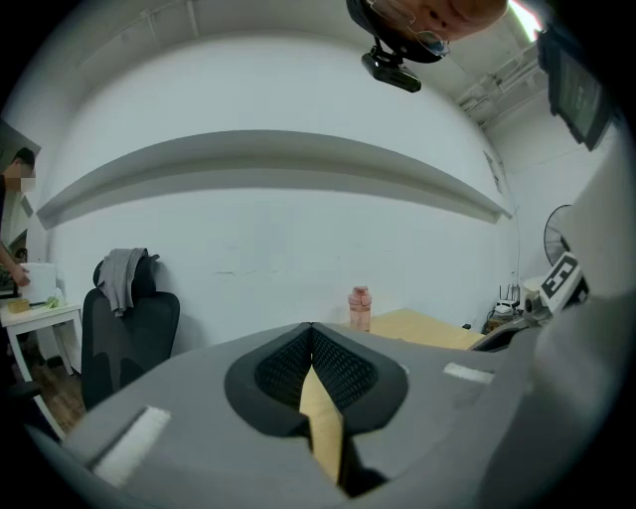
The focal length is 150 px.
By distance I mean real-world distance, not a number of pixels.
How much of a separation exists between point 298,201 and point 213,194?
1.196 feet

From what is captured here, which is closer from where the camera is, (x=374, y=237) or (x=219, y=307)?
(x=219, y=307)

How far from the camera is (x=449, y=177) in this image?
2.276 ft

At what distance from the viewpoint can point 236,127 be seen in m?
0.405

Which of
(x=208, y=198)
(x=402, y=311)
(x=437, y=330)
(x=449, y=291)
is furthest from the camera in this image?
(x=449, y=291)

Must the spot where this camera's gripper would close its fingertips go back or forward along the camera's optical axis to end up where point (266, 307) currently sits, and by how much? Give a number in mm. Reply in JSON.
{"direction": "forward", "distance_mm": 447}

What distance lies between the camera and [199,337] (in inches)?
18.87

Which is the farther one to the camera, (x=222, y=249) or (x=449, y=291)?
(x=449, y=291)

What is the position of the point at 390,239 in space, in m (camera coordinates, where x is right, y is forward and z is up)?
(0.363, 0.705, 0.066)

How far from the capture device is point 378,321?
61.3 centimetres

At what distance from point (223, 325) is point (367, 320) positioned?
1.856ft

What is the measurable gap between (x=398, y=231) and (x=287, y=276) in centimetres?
59.9

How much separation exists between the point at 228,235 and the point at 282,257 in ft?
0.777

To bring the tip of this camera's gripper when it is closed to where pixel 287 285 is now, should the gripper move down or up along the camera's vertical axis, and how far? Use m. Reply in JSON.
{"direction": "down", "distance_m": 0.080}

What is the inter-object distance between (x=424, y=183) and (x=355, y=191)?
561 millimetres

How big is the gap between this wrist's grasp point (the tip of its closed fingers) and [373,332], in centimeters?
53.1

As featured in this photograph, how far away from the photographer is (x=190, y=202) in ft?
1.648

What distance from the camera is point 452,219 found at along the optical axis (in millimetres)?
864

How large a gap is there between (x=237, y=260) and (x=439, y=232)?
3.771 feet

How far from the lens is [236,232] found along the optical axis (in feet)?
1.790

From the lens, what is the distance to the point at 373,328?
55.5cm

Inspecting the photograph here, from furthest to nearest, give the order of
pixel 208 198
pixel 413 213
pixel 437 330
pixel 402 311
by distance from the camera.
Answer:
pixel 413 213, pixel 402 311, pixel 208 198, pixel 437 330

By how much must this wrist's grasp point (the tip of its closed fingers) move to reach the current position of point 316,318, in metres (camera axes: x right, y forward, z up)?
(-0.012, 0.489, -0.226)

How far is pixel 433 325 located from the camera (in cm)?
48.5

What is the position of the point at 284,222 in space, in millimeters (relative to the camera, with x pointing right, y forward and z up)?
(-133, 592, 122)

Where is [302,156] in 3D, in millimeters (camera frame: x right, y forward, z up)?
(-67, 606, 431)

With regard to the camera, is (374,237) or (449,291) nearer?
(374,237)
